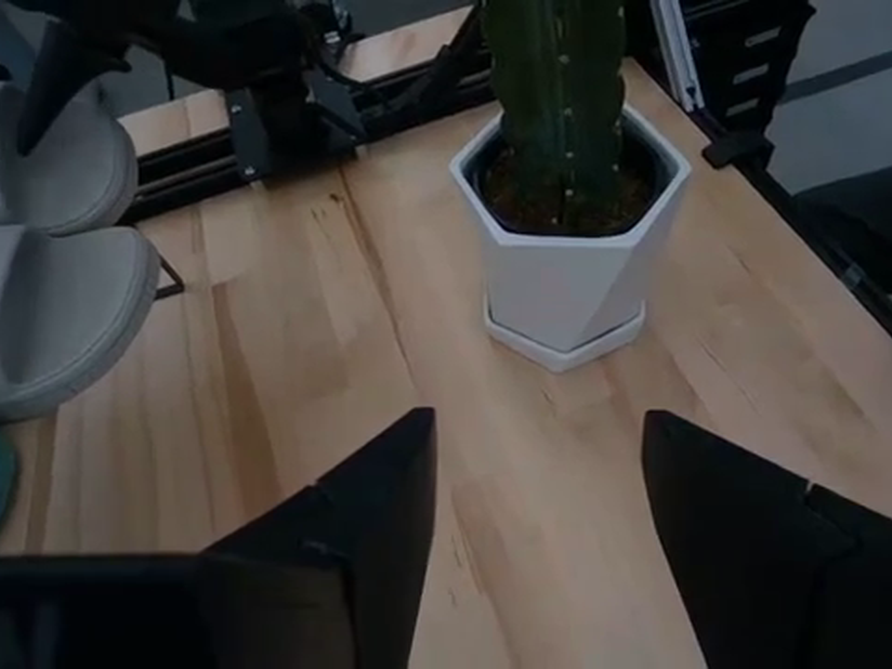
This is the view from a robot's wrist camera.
the move, not forward, that aims the claw at the resting grey slide at (58, 192) in m? 0.250 to the left / 0.019 up
How far forward along the gripper's axis does the resting grey slide at (58, 192) sit relative to the gripper's fingertips in m? Number only. 0.245
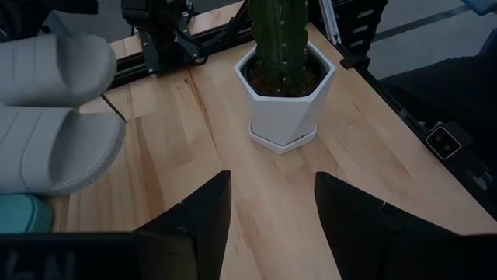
How far forward along the gripper's axis does the resting grey slide at (60, 144) sit relative to the gripper's fingertips in m? Number only. 0.166
